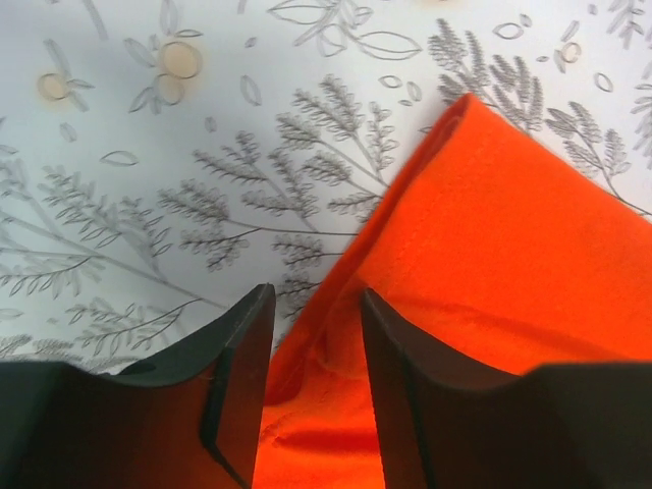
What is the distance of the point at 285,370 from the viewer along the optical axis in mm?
159

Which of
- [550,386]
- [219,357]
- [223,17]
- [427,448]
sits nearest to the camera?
[550,386]

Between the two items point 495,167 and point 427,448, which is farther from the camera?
point 495,167

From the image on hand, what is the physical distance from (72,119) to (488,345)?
6.80 inches

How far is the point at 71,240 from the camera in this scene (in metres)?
0.144

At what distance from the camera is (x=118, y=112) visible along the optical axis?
132 mm

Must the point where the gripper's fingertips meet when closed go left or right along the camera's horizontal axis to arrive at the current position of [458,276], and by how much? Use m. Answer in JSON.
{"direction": "right", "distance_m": 0.054}

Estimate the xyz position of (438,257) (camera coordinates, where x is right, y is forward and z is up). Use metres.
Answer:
(0.044, 0.146, -0.003)

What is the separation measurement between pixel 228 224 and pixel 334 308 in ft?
0.164

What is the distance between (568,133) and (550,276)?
52mm

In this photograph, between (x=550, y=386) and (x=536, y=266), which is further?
(x=536, y=266)

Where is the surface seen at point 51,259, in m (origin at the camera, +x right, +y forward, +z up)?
(-0.098, 0.145, -0.004)

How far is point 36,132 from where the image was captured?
0.133m

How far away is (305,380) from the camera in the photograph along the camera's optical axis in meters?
0.159

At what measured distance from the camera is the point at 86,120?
13.2cm

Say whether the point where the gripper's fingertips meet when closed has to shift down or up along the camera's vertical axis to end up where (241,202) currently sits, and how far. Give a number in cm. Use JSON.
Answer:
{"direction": "up", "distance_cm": 3.4}

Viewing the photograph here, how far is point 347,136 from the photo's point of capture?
0.138 m

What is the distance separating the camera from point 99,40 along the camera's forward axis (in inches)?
4.95

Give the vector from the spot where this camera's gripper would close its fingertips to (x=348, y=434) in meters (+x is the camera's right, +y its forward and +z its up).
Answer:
(0.014, 0.018, -0.060)

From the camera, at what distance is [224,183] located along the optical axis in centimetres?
14.1

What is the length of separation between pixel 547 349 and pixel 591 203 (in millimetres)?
60

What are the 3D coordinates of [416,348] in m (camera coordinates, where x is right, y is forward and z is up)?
(0.021, 0.087, -0.022)

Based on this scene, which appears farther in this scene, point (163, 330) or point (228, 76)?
point (163, 330)

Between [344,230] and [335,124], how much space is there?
3.8 centimetres

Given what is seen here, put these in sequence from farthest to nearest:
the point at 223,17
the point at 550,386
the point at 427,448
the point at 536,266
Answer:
the point at 536,266 → the point at 223,17 → the point at 427,448 → the point at 550,386

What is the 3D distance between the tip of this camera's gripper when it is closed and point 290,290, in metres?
0.010

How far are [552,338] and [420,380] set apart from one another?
12.0cm
